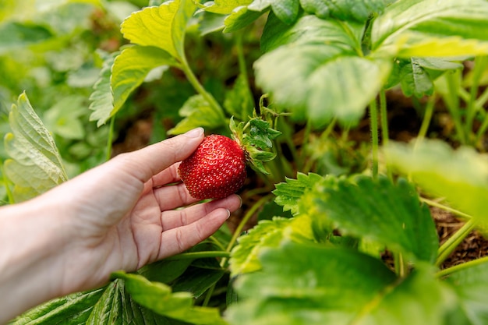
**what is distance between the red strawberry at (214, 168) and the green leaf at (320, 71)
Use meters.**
~0.106 meters.

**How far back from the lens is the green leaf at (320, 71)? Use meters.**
~0.320 meters.

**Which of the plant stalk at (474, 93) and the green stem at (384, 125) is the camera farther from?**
The plant stalk.

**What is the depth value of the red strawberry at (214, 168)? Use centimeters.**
~39.9 centimeters.

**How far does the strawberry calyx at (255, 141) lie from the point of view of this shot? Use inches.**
~15.5 inches.

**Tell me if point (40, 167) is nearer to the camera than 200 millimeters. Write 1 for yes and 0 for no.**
0

